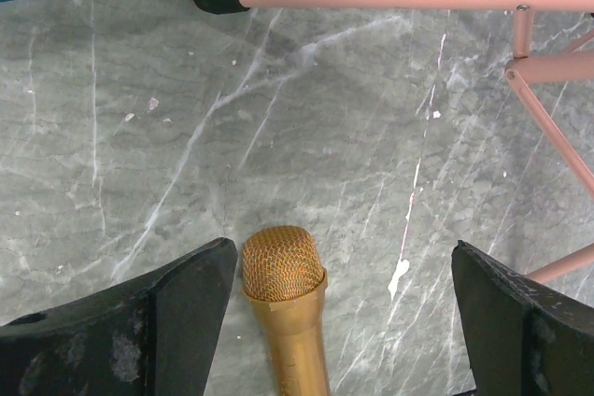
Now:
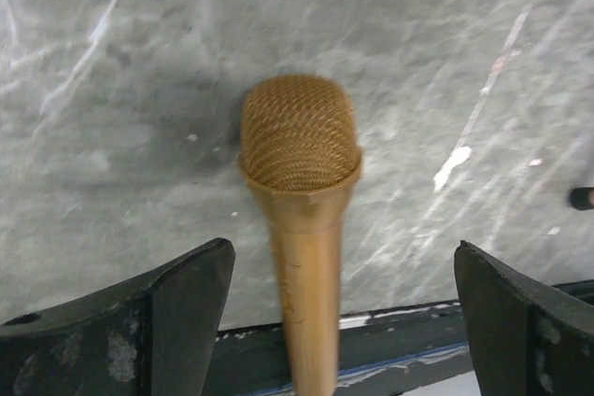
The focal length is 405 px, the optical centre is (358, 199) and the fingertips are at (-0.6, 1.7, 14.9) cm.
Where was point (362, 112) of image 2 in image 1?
[322, 246]
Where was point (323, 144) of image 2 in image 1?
[298, 265]
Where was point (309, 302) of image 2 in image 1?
out of view
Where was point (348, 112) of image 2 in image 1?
[311, 243]
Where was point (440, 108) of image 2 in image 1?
[378, 235]
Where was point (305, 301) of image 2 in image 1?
out of view
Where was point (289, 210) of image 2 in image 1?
[281, 315]
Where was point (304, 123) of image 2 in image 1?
[284, 254]
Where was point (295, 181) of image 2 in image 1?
[283, 294]
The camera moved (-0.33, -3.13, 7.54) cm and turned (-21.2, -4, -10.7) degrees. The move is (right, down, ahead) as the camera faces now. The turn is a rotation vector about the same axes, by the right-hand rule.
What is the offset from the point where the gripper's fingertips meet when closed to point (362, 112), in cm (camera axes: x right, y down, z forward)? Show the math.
In image 1: (322, 246)
Lens distortion: small
With the camera's turn undone = (322, 246) rotated by (21.2, 4, 10.7) degrees = (356, 89)
Parallax in y = 89 − 112 = -23 px
Pixels from centre = 89 − 199 = -110 px
Depth = (focal length × move down − pixels from centre × move ahead) ÷ parallax = (405 × (-3.13) − (-110) × 7.54) ÷ (-23) = (-1267.65 − (-829.4)) ÷ (-23) = -438.25 ÷ (-23) = 19.1 cm
Right of the camera = (x − centre x) × depth ÷ focal length = (362 − 358) × 19.1 ÷ 405 = 0.2 cm
Down from the camera = (y − centre y) × depth ÷ focal length = (112 − 199) × 19.1 ÷ 405 = -4.1 cm
Offset = (right, down, depth) − fingertips = (0.2, -4.1, 19.1) − (-0.6, 1.7, 14.9) = (0.8, -5.8, 4.2) cm
If I closed now, would that point be between the fingertips? no
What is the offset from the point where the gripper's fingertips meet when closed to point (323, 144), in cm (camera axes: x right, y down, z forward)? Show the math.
In image 1: (298, 265)
Lens distortion: small
With the camera's turn undone = (298, 265) rotated by (21.2, 4, 10.7) degrees = (329, 104)
Parallax in y = 104 − 144 = -40 px
Pixels from centre = 104 − 199 = -95 px
Depth = (focal length × move down − pixels from centre × move ahead) ÷ parallax = (405 × (-3.13) − (-95) × 7.54) ÷ (-40) = (-1267.65 − (-716.3)) ÷ (-40) = -551.35 ÷ (-40) = 13.8 cm
Right of the camera = (x − centre x) × depth ÷ focal length = (323 − 358) × 13.8 ÷ 405 = -1.2 cm
Down from the camera = (y − centre y) × depth ÷ focal length = (144 − 199) × 13.8 ÷ 405 = -1.9 cm
Offset = (right, down, depth) − fingertips = (-1.2, -1.9, 13.8) − (-0.6, 1.7, 14.9) = (-0.6, -3.6, -1.1) cm
If I closed now, would that point be between the fingertips? no
